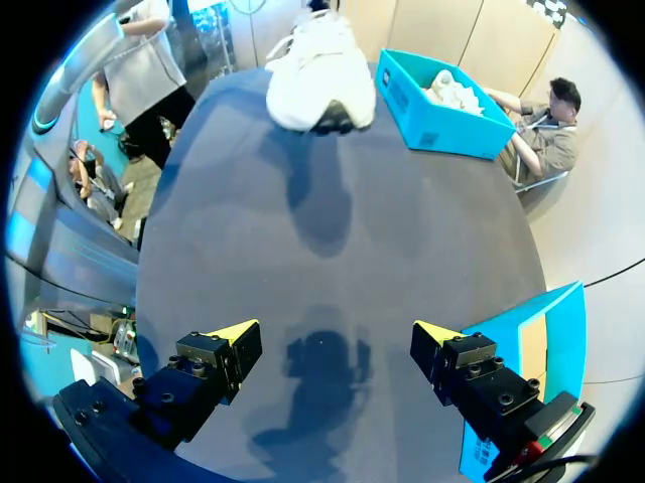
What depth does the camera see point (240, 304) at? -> 12.3 in.
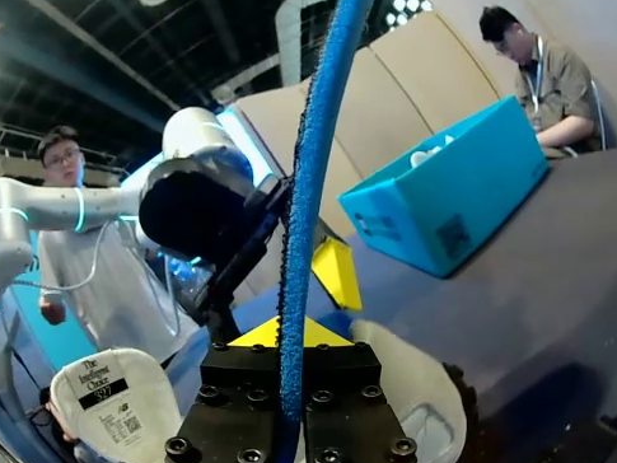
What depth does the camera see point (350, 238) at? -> 33.1 in.
